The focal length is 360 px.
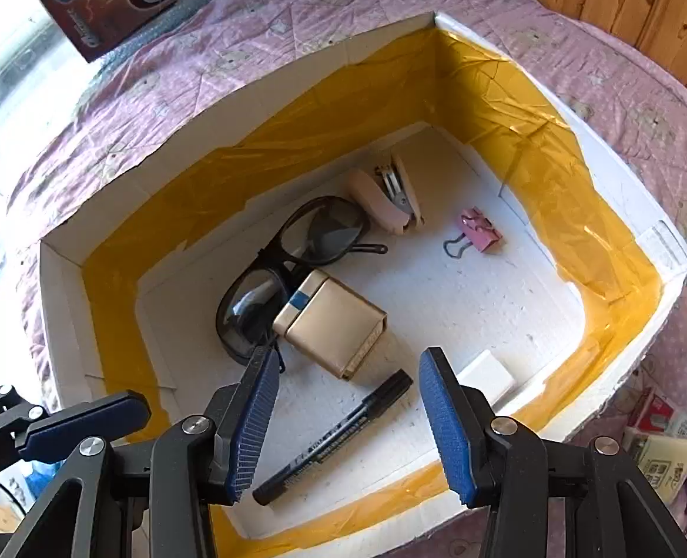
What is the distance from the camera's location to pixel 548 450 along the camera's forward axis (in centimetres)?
7.2

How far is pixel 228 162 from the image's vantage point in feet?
0.73

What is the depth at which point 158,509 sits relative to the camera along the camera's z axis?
5.2 centimetres

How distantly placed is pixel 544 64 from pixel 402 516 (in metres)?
0.44

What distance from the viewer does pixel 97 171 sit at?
34.6cm

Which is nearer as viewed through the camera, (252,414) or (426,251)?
(252,414)

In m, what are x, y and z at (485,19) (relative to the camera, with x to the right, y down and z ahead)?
(0.182, -0.327, 0.346)

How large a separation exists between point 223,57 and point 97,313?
35.1cm

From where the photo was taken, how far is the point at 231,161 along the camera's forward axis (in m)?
0.22

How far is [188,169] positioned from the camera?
0.21 metres

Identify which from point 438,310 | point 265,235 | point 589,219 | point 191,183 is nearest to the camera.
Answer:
point 589,219

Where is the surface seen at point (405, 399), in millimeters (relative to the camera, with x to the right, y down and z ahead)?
(41, 81, 230)

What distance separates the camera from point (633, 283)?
16.4 centimetres

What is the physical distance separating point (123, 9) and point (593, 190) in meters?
0.70

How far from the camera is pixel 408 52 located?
210mm

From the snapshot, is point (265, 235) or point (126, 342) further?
point (265, 235)

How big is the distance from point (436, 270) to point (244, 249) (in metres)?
0.15

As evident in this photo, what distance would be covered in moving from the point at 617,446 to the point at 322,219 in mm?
242

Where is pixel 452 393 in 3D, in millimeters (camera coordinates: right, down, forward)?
(30, 32, 93)

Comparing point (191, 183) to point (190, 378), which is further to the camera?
point (190, 378)

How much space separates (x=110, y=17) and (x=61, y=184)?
0.33 metres

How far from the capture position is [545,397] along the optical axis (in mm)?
161

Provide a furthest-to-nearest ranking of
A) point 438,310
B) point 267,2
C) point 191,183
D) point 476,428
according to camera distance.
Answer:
point 267,2 → point 438,310 → point 191,183 → point 476,428
